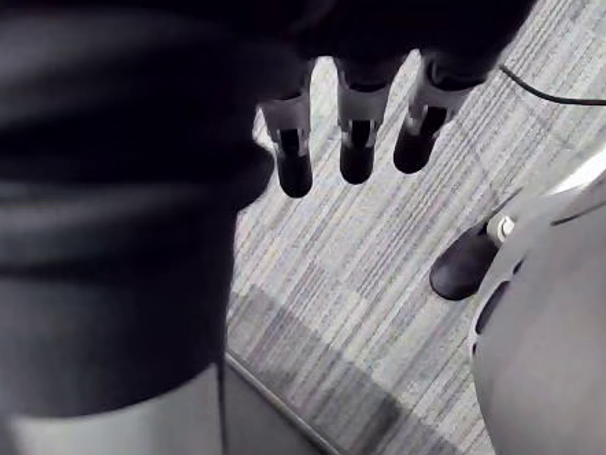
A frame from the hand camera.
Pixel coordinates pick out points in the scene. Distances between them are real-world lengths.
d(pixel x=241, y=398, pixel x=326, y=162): 16.4 inches
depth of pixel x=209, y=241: 2.6 inches
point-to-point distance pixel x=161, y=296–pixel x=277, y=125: 4.6 inches
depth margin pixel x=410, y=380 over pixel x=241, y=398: 8.9 inches
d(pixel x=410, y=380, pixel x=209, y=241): 22.8 inches
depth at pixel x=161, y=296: 2.4 inches
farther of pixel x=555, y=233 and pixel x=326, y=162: Pixel x=326, y=162
